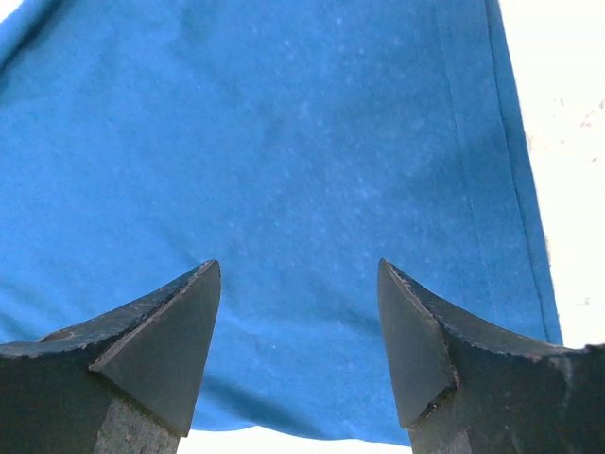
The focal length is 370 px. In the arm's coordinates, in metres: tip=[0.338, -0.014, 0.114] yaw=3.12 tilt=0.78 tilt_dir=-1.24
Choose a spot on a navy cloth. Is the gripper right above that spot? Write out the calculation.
Navy cloth: pixel (295, 142)
Going straight down, the gripper lands at: (354, 229)
Gap right in the image ≈ -0.040 m
Gap up in the image ≈ 0.057 m
Image right, in the arm's axes = (cos(yaw), sin(yaw)) = (cos(3.12), sin(3.12)) = (-1.000, 0.022)
Image up, in the arm's axes = (-sin(yaw), cos(yaw)) = (-0.022, -1.000)
Move = gap right × image right + gap up × image up = -0.040 × (-1.000, 0.022) + 0.057 × (-0.022, -1.000) = (0.039, -0.058) m
Target = tip + move = (0.338, -0.014) + (0.039, -0.058) = (0.377, -0.072) m
Length of the move = √(0.039² + (-0.058)²) = 0.070 m
Lined up (within 0.02 m)? 0.070 ≥ 0.02, so no
